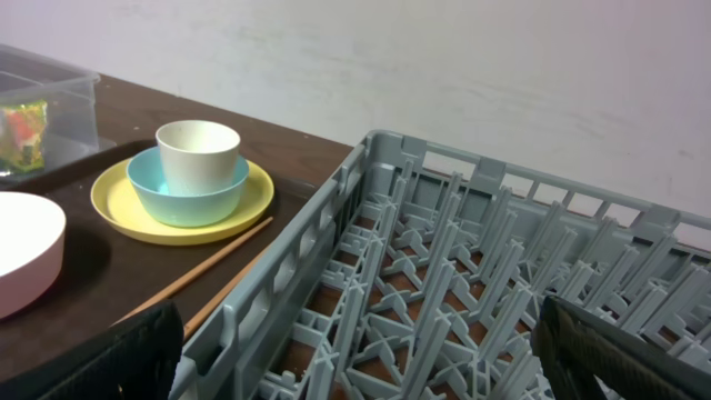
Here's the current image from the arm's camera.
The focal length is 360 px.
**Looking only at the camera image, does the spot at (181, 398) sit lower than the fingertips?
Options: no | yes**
yes

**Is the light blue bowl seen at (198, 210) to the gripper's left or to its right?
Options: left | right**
left

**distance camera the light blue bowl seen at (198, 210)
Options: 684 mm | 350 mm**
350 mm

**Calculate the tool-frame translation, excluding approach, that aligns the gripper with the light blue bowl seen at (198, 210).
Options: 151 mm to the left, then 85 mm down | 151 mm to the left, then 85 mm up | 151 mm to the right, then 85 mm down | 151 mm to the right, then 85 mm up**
151 mm to the left, then 85 mm down

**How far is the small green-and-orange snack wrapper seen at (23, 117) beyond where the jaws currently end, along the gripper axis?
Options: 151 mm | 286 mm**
286 mm

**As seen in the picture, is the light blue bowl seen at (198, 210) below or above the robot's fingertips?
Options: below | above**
above

